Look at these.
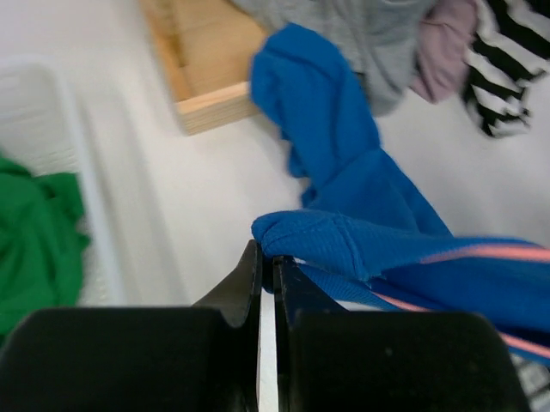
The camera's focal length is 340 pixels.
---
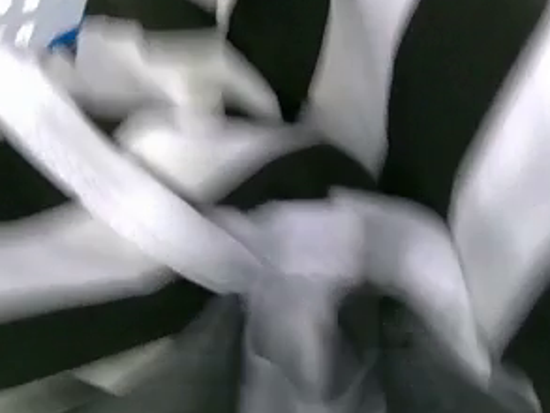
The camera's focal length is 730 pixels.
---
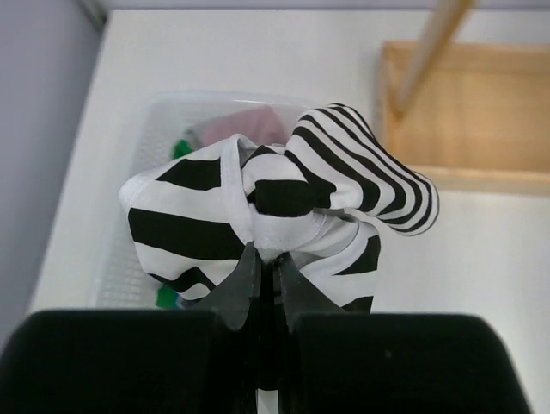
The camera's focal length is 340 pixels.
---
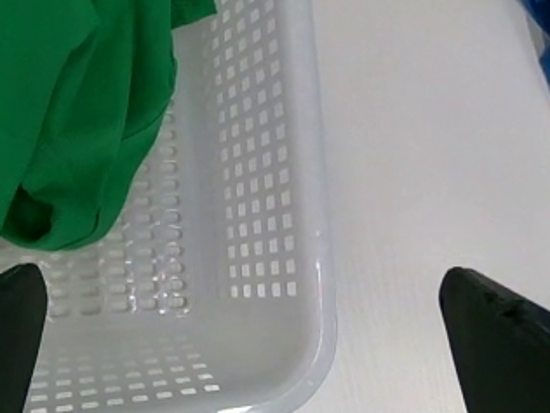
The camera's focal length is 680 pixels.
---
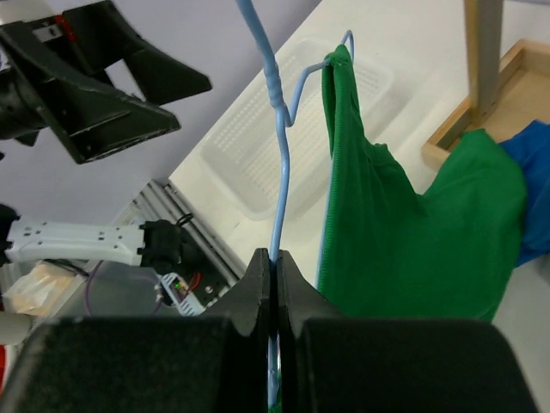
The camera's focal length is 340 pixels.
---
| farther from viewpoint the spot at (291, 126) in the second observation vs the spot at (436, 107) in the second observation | the spot at (291, 126) in the second observation |
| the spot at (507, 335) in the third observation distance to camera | 44.9 cm |
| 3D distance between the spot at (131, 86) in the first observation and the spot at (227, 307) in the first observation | 43.6 cm |
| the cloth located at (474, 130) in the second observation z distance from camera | 11.3 cm |
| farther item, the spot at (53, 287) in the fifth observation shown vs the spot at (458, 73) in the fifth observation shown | the spot at (53, 287) in the fifth observation shown |
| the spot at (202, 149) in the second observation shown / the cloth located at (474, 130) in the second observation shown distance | 5.0 cm |
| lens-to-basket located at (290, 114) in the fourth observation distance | 31.1 cm |
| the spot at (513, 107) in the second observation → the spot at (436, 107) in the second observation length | 1.3 cm |
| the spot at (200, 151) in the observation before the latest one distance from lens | 39.0 cm |
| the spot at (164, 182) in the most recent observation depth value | 90.2 cm |
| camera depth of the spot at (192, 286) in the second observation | 13.0 cm |
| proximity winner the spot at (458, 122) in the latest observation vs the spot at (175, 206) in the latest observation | the spot at (458, 122) in the latest observation |
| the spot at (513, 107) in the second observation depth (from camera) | 10.9 cm |
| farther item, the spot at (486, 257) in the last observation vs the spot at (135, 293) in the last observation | the spot at (135, 293) in the last observation |
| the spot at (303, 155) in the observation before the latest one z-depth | 30.7 cm |
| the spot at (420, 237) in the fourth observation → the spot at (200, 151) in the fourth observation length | 15.1 cm |
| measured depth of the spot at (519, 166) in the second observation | 10.8 cm |
